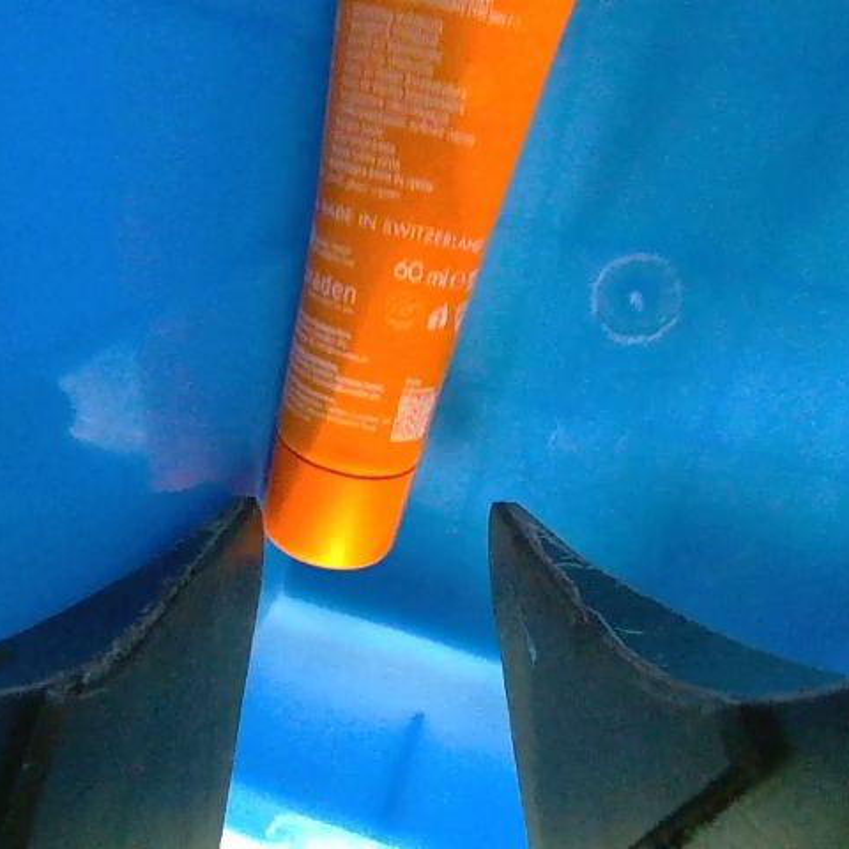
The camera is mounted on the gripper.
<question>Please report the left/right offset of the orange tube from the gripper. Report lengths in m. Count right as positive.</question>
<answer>+0.011</answer>
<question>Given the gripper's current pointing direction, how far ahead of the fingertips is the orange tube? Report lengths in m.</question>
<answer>0.034</answer>
